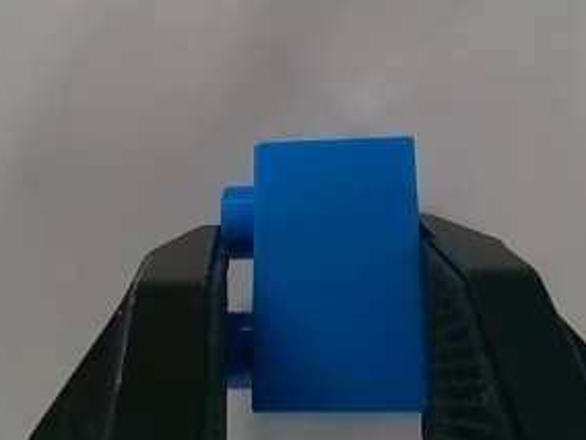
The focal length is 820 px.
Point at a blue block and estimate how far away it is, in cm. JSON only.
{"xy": [324, 224], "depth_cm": 9.1}
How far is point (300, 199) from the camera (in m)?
0.092
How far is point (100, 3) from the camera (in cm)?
13.6
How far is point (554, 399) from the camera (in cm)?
6.3
